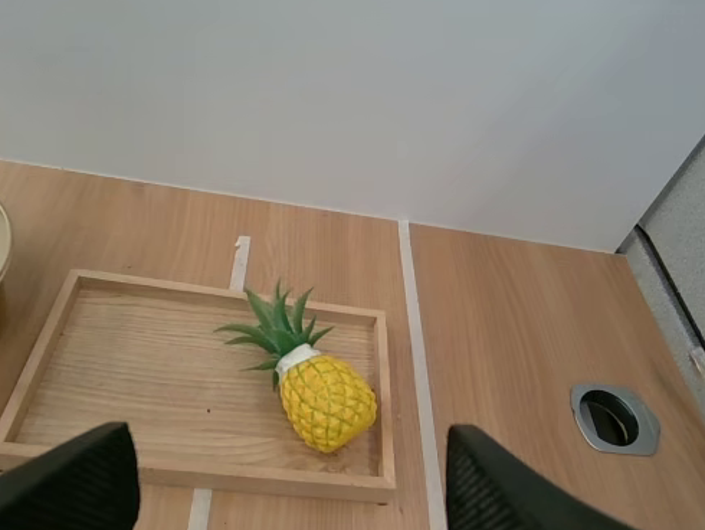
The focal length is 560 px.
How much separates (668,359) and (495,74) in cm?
32.7

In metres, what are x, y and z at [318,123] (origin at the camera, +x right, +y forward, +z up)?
(-0.031, 0.525, 0.131)

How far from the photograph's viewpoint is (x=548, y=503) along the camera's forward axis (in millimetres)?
77

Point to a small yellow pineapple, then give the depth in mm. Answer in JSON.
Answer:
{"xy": [311, 386], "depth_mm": 371}

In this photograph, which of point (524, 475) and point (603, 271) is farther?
point (603, 271)

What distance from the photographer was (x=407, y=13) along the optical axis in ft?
1.491

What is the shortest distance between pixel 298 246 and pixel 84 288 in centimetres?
19.6

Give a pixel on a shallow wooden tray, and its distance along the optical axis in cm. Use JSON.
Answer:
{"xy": [123, 380], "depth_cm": 40.2}

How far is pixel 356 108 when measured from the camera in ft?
1.689

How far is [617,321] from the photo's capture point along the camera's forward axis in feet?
1.876

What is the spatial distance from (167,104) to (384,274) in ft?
0.832

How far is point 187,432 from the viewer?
0.385m

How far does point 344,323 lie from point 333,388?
0.386ft

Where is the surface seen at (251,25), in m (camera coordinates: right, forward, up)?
(-0.082, 0.459, 0.192)

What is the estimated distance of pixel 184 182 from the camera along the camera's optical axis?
571mm

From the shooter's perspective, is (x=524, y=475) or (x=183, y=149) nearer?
(x=524, y=475)

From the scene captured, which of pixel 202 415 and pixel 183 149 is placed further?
pixel 183 149

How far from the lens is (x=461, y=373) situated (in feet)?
1.581

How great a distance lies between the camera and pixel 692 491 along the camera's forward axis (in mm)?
446
